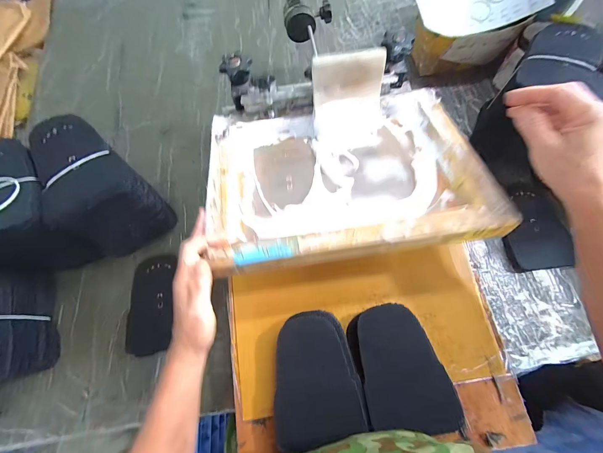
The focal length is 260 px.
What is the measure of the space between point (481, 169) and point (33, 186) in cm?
56.6

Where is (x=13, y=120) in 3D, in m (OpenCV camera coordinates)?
(-0.626, -0.230, 0.571)

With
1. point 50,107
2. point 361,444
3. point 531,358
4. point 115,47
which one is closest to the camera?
point 361,444

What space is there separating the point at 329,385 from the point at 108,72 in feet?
2.506

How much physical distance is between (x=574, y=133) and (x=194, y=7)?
79.2 centimetres

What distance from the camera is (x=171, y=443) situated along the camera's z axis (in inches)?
10.63

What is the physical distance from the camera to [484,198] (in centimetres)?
31.6

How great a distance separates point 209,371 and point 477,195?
0.439 m

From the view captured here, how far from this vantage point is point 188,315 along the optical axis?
272mm

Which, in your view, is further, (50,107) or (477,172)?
(50,107)

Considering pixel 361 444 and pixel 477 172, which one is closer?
pixel 361 444

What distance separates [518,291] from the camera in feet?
1.340

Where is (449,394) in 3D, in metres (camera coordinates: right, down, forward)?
(0.176, 0.199, 0.313)

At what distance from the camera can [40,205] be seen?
1.063 feet

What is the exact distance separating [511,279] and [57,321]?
722 mm

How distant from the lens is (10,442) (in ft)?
1.214

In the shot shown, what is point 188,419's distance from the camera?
0.285 meters

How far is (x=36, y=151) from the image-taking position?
355 millimetres

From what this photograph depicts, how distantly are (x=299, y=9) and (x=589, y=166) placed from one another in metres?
0.475

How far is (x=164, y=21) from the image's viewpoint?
0.632 meters

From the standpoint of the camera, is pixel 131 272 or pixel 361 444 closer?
pixel 361 444

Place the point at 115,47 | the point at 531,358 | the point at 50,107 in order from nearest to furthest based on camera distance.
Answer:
the point at 531,358 → the point at 50,107 → the point at 115,47

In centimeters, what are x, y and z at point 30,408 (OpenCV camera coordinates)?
(-39.5, 26.5, 38.4)
